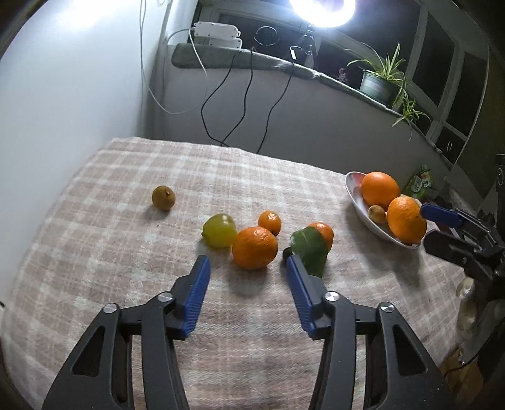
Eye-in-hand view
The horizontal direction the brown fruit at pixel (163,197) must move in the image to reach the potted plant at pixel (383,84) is right.
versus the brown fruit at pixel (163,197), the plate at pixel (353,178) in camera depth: farther
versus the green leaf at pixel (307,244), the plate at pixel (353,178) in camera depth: farther
